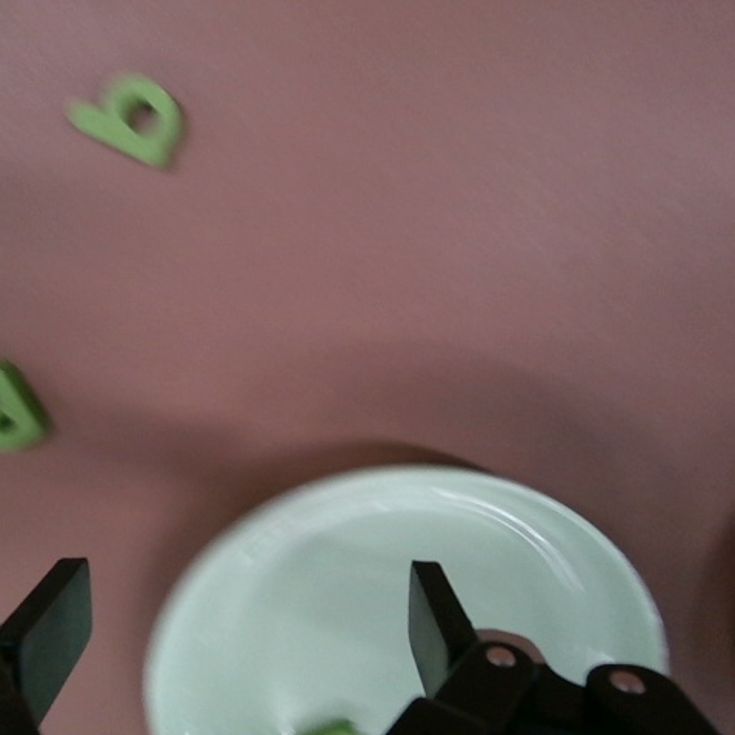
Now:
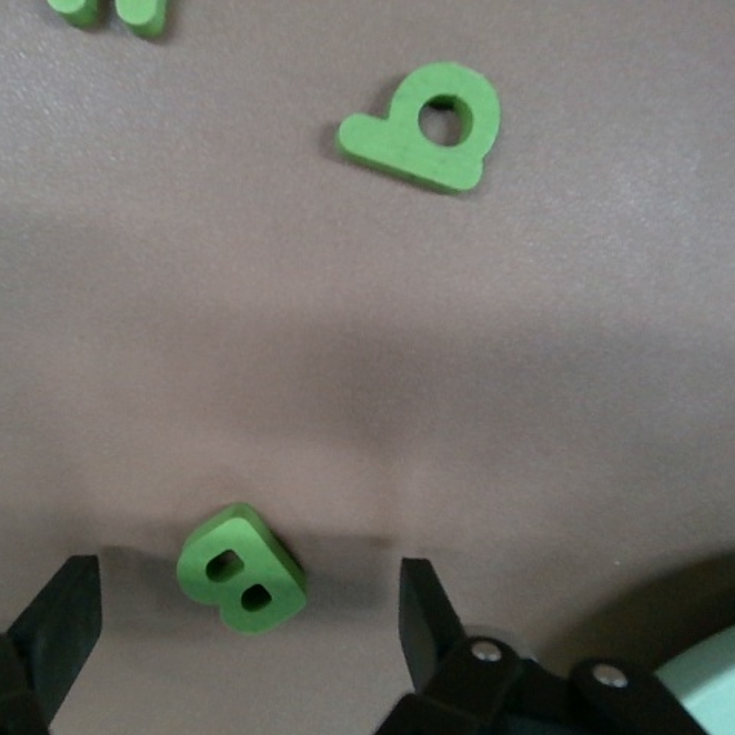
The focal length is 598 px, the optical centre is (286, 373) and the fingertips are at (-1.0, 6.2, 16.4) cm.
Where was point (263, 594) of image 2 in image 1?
[10, 423]
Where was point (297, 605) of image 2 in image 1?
[33, 434]
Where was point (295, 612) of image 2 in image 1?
[31, 440]
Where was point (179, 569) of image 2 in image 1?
out of view
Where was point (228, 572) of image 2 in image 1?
out of view
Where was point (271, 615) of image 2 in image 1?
[14, 439]
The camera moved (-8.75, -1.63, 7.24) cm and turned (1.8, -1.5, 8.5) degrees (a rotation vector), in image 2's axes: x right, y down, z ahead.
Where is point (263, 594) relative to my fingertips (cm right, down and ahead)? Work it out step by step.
Same point in image 1: (10, 423)
Lens distortion: small
Without the rotation = (10, 423) rotated by (-1.8, 1.5, -8.5) degrees = (39, 480)
Parallax in x = 39 - 263 = -224 px
Pixels from centre = 39 - 286 = -247 px
Depth = (focal length * move right - pixels from centre * move ahead) / parallax = (598 * (-8.75) - (-247) * 7.24) / (-224) = (-5232.5 - (-1788.28)) / (-224) = -3444.22 / (-224) = 15.4 cm
Right of the camera = (x - centre x) * depth / focal length = (263 - 286) * 15.4 / 598 = -0.6 cm
Down from the camera = (y - centre y) * depth / focal length = (594 - 373) * 15.4 / 598 = 5.7 cm
Offset = (right, down, depth) - fingertips = (-0.6, 5.7, 15.4) - (-1.0, 6.2, 16.4) = (0.4, -0.5, -1.0) cm
Between the fingers? yes
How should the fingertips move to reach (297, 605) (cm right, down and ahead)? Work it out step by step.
Same point in image 1: (33, 434)
Lens distortion: small
Without the rotation = (33, 434) rotated by (-1.8, 1.5, -8.5) degrees = (63, 488)
Parallax in x = 63 - 297 = -234 px
Pixels from centre = 63 - 286 = -223 px
Depth = (focal length * move right - pixels from centre * move ahead) / parallax = (598 * (-8.75) - (-223) * 7.24) / (-234) = (-5232.5 - (-1614.52)) / (-234) = -3617.98 / (-234) = 15.5 cm
Right of the camera = (x - centre x) * depth / focal length = (297 - 286) * 15.5 / 598 = 0.3 cm
Down from the camera = (y - centre y) * depth / focal length = (605 - 373) * 15.5 / 598 = 6.0 cm
Offset = (right, down, depth) - fingertips = (0.3, 6.0, 15.5) - (-1.0, 6.2, 16.4) = (1.3, -0.2, -0.9) cm
Between the fingers? yes
